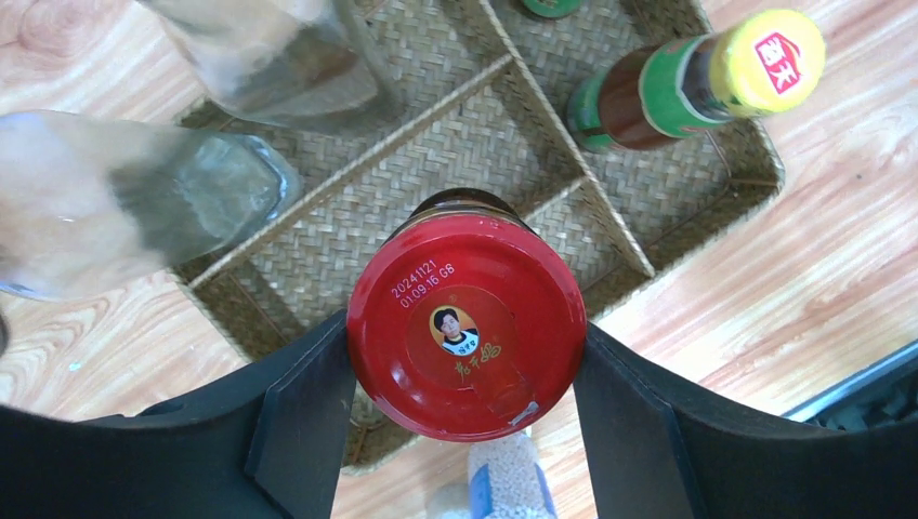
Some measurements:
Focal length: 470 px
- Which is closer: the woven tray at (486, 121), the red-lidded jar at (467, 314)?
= red-lidded jar
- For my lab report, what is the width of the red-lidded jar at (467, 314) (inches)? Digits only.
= 2.5
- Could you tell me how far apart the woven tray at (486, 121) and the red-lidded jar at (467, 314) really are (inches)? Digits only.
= 9.4
